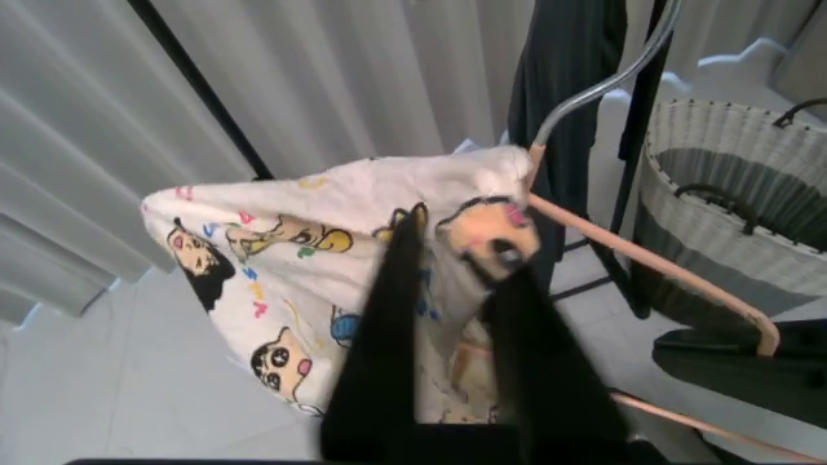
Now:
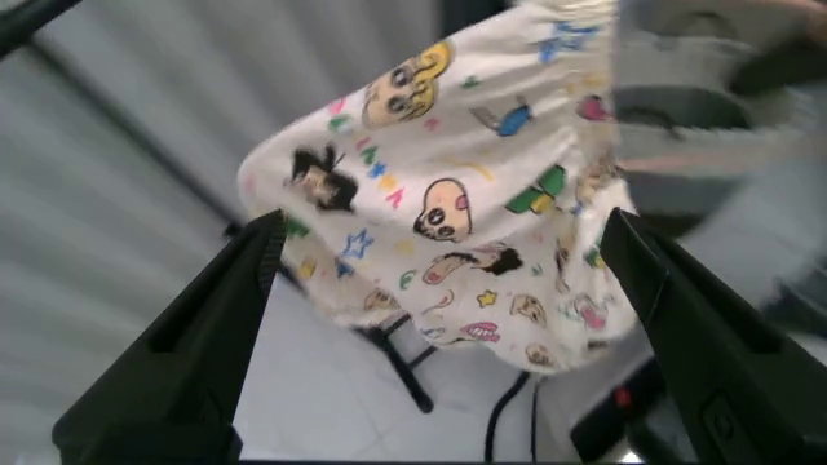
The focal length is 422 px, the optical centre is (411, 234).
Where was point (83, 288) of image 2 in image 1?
[124, 173]
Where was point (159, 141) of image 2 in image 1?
[229, 57]
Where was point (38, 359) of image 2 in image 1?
[71, 223]
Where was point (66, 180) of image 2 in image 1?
[133, 69]
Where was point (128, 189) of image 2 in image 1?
[188, 94]
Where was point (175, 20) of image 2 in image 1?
out of view
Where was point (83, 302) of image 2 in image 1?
[121, 186]
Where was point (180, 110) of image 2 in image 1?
[256, 32]
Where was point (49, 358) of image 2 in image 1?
[81, 225]
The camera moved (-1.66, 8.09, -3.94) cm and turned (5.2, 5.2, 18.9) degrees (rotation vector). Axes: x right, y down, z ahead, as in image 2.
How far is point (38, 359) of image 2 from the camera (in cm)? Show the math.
In image 1: (71, 223)
Lens distortion: small
Corrected for the turn = (71, 223) rotated by (-5.2, -5.2, -18.9) degrees = (21, 390)
Shift in y = 390 - 359 = 31 px
Pixels from centre = 390 - 234 = 156 px
Depth = (focal length * move down - pixels from centre * move ahead) / shift = (422 * 8.09 - 156 * (-3.94)) / 31 = (3413.98 - (-614.64)) / 31 = 4028.62 / 31 = 130.0 cm
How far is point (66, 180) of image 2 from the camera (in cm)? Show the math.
In image 1: (133, 69)
Lens distortion: small
Corrected for the turn = (133, 69) rotated by (-5.2, -5.2, -18.9) degrees = (47, 210)
Shift in y = 210 - 180 = 30 px
Pixels from centre = 210 - 234 = -24 px
Depth = (focal length * move down - pixels from centre * move ahead) / shift = (422 * 8.09 - (-24) * (-3.94)) / 30 = (3413.98 - 94.56) / 30 = 3319.42 / 30 = 110.6 cm
